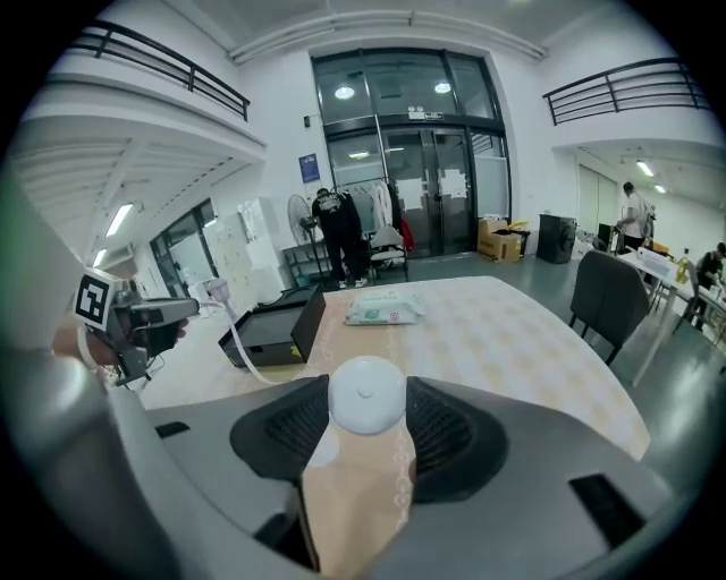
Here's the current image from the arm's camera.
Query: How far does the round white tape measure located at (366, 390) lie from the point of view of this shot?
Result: about 9.4 cm
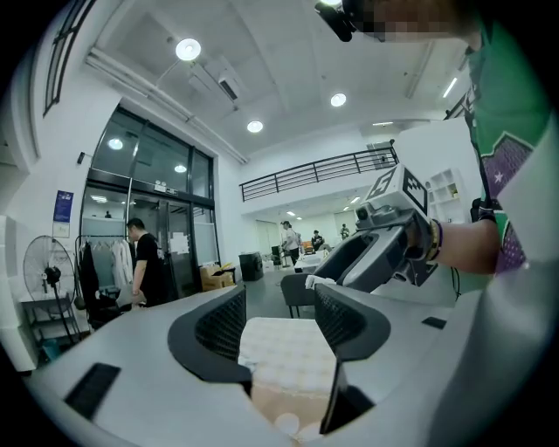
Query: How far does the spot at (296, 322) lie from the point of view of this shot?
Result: about 59.6 cm
